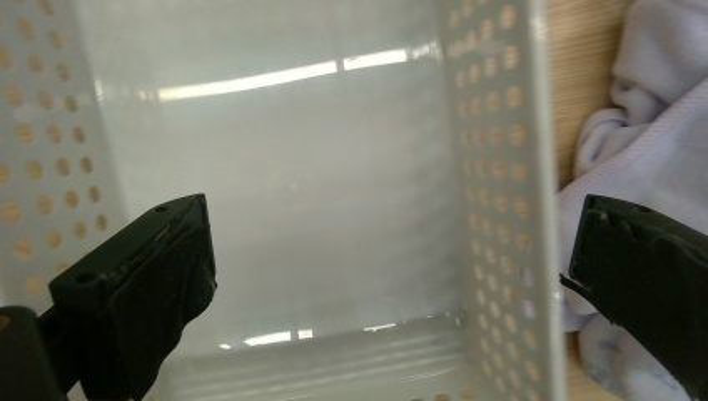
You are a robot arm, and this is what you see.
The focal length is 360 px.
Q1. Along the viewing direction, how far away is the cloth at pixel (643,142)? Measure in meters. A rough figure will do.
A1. 0.20 m

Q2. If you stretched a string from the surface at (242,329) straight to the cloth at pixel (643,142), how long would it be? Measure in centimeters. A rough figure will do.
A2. 26 cm

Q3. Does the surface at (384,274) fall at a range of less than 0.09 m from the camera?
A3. No

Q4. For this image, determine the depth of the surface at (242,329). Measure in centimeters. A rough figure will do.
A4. 22 cm

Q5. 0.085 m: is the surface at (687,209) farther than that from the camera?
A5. Yes

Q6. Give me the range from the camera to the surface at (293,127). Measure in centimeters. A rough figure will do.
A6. 20 cm

